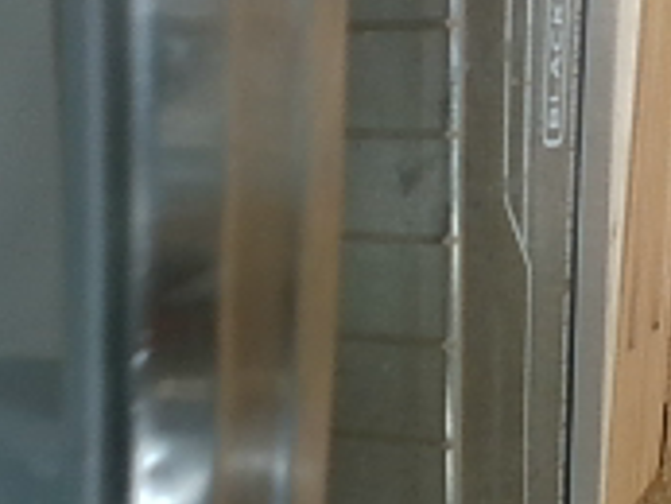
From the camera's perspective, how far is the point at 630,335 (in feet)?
0.92

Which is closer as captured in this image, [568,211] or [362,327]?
[362,327]

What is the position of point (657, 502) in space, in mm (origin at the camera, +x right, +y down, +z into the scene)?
(89, 69, 326)

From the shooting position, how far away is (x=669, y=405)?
0.32 m

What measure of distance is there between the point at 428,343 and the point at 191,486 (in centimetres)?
12.6

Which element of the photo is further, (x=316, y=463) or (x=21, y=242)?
(x=21, y=242)

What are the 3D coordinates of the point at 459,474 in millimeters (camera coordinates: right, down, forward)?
(22, 40, 209)

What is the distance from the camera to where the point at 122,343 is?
8.1cm

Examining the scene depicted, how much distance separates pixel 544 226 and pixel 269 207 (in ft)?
0.55

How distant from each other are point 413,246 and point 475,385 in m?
0.03

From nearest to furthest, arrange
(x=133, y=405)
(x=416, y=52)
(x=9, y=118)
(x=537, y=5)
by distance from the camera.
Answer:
(x=133, y=405) < (x=9, y=118) < (x=416, y=52) < (x=537, y=5)

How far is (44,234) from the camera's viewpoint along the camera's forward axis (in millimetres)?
123

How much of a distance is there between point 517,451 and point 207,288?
169mm

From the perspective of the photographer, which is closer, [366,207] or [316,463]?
[316,463]

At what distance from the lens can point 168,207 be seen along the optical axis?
0.260ft

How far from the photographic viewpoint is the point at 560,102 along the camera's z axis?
0.792 feet

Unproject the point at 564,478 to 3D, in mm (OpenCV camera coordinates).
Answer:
(49, 49, 252)

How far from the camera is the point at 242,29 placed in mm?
80

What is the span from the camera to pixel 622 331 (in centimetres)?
27.3

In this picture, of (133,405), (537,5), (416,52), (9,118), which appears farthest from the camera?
(537,5)

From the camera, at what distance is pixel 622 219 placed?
0.861 feet
